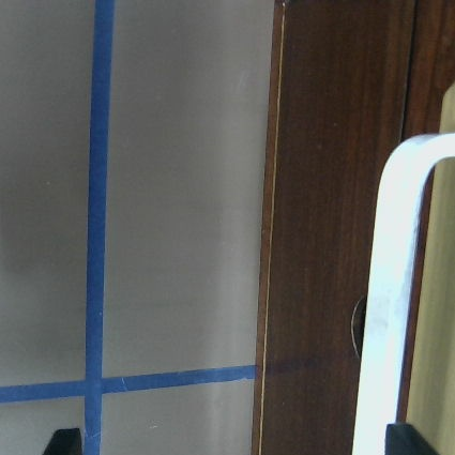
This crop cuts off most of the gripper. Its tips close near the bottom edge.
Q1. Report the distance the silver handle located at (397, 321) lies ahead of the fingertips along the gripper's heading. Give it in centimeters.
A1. 0.7 cm

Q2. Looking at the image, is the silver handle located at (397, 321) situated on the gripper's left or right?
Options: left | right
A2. right

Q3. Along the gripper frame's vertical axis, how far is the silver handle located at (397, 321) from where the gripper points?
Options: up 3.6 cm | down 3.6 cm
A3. up 3.6 cm

